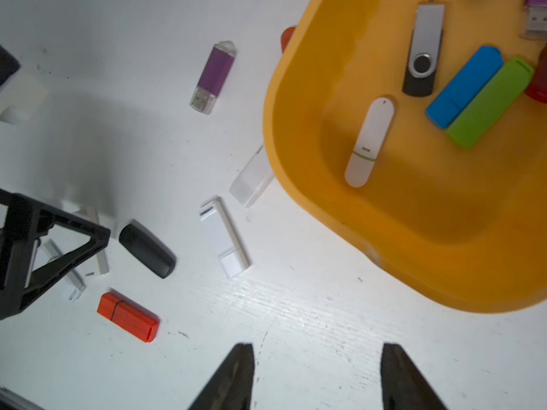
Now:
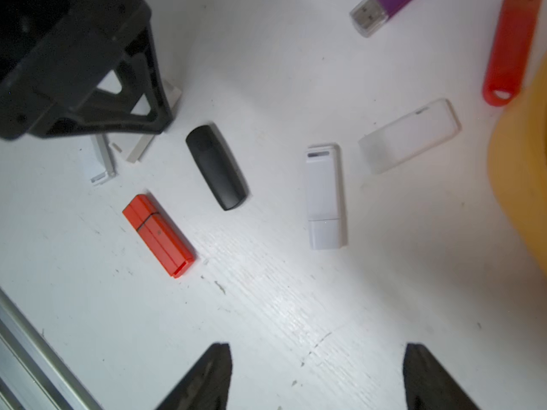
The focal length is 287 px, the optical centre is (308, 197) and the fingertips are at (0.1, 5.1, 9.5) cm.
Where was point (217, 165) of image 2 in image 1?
[146, 249]
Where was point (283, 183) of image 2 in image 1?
[195, 240]
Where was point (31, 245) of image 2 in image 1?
[48, 365]
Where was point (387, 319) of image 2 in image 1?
[299, 303]
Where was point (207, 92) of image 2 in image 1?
[124, 201]
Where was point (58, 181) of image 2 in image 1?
[48, 310]
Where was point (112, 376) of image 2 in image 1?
out of view
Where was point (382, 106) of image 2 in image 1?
[238, 156]
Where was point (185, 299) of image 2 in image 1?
[164, 354]
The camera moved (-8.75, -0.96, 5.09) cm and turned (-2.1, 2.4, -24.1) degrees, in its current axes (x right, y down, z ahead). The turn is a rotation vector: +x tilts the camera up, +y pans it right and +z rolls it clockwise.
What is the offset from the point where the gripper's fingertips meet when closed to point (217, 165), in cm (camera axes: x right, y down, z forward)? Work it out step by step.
Match in image 1: (146, 249)
Lens distortion: small
Corrected for the turn = (146, 249) rotated by (2.1, -2.4, 24.1) degrees = (125, 165)
Shift in x = 125 - 217 = -92 px
Pixels from centre = 125 - 308 = -183 px
Depth = (focal length · move right - pixels from centre · move ahead) / shift = (287 · (-8.75) - (-183) · 5.09) / (-92) = (-2511.25 - (-931.47)) / (-92) = -1579.78 / (-92) = 17.2 cm
Right of the camera = (x - centre x) · depth / focal length = (217 - 308) · 17.2 / 287 = -5.5 cm
Down from the camera = (y - centre y) · depth / focal length = (165 - 197) · 17.2 / 287 = -1.9 cm
From the fingertips = (right, down, depth) - fingertips = (-5.5, -1.9, 17.2) - (0.1, 5.1, 9.5) = (-5.6, -7.0, 7.7) cm
Between the fingers? no
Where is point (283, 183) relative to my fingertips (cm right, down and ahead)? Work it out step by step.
Match in image 1: (195, 240)
Lens distortion: small
Corrected for the turn = (195, 240) rotated by (2.1, -2.4, 24.1) degrees = (176, 177)
Shift in x = 176 - 283 = -107 px
Pixels from centre = 176 - 308 = -132 px
Depth = (focal length · move right - pixels from centre · move ahead) / shift = (287 · (-8.75) - (-132) · 5.09) / (-107) = (-2511.25 - (-671.88)) / (-107) = -1839.37 / (-107) = 17.2 cm
Right of the camera = (x - centre x) · depth / focal length = (283 - 308) · 17.2 / 287 = -1.5 cm
Down from the camera = (y - centre y) · depth / focal length = (183 - 197) · 17.2 / 287 = -0.8 cm
From the fingertips = (right, down, depth) - fingertips = (-1.5, -0.8, 17.2) - (0.1, 5.1, 9.5) = (-1.6, -5.9, 7.7) cm
Between the fingers? no
